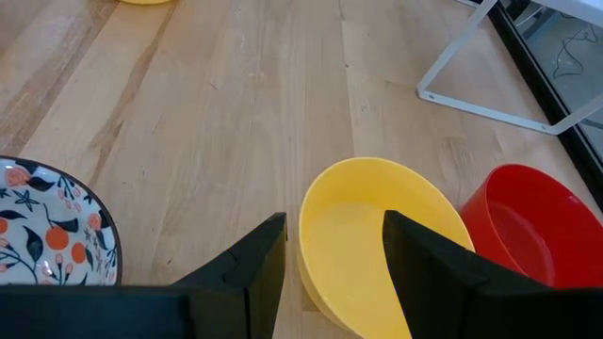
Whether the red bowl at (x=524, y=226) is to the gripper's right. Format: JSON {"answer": true}
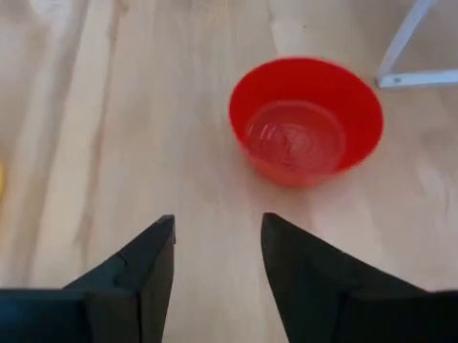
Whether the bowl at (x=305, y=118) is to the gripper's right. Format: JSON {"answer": true}
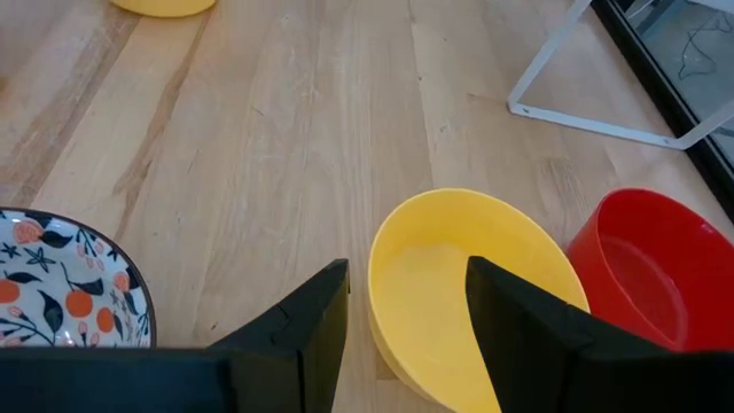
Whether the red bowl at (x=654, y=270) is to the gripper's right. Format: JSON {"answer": true}
